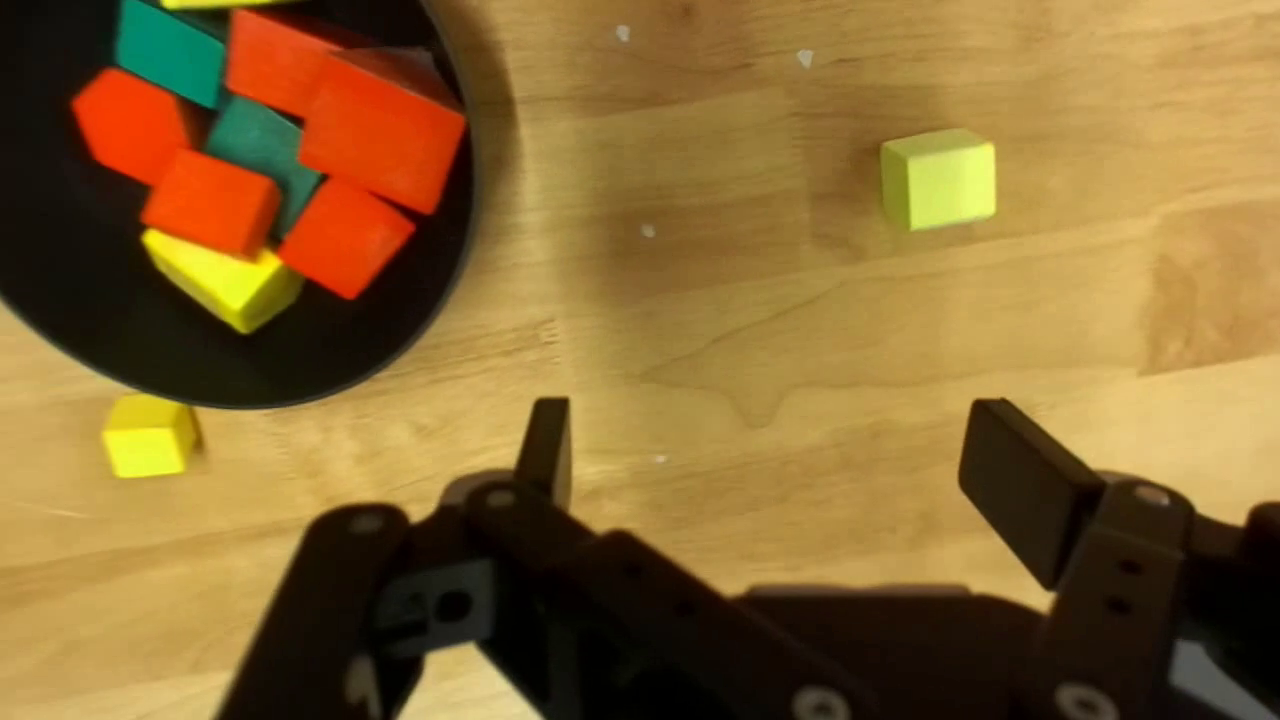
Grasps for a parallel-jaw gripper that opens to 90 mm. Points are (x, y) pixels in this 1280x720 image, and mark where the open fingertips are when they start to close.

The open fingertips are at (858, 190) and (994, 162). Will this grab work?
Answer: Yes

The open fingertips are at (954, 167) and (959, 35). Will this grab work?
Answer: No

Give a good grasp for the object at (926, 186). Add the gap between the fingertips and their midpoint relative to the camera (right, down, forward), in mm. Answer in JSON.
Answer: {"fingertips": [[891, 277], [946, 68]], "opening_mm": 84, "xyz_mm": [113, -77, 301]}

